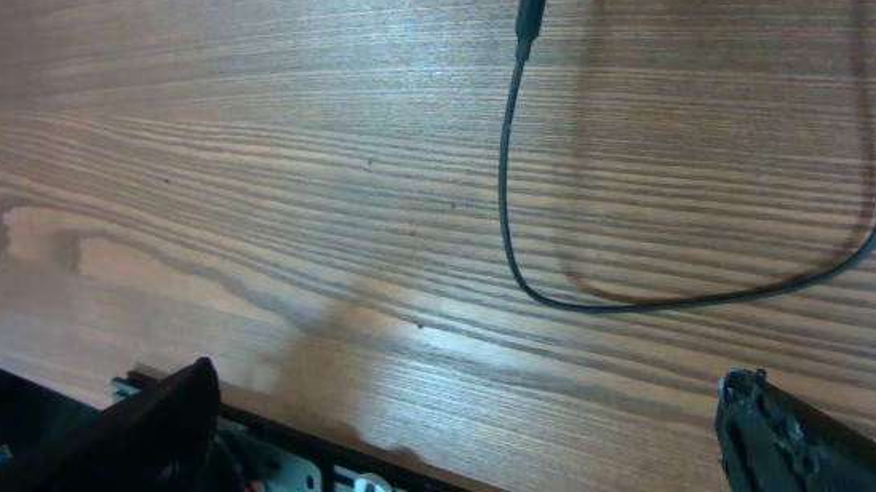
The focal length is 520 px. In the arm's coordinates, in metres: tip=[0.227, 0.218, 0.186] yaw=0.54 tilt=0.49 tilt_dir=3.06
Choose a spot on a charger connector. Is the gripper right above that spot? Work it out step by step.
Charger connector: pixel (526, 10)
Going straight down, the gripper lands at: (619, 218)
Gap right in the image: about -0.049 m
Gap up in the image: about 0.107 m
Image right, in the arm's axes = (cos(yaw), sin(yaw)) = (cos(0.54), sin(0.54)) = (0.858, 0.514)
Image up, in the arm's axes = (-sin(yaw), cos(yaw)) = (-0.514, 0.858)
Move = gap right * image right + gap up * image up = -0.049 * (0.858, 0.514) + 0.107 * (-0.514, 0.858) = (-0.097, 0.067) m
New position = tip + move = (0.227, 0.218) + (-0.097, 0.067) = (0.130, 0.285) m
Distance to move = sqrt((-0.097)^2 + 0.067^2) = 0.118 m
Lined up (within 0.02 m)? 0.118 >= 0.02, so no
